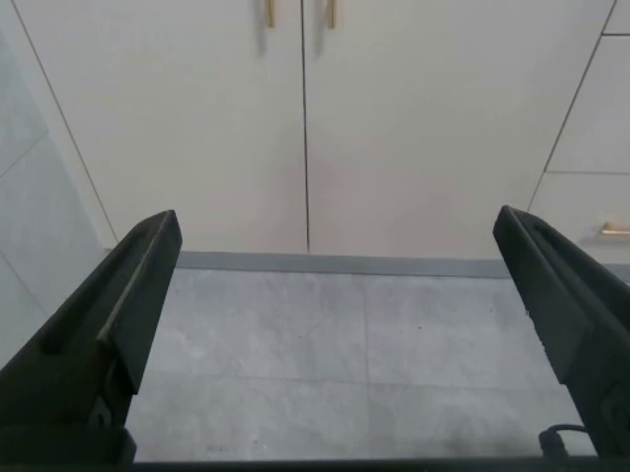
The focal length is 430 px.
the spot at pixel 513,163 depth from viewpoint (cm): 74.8
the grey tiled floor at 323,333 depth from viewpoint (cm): 91.6
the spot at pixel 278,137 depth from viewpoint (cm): 73.7
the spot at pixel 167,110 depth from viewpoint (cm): 70.9
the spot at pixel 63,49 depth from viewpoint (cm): 64.5
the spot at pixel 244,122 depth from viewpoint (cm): 71.9
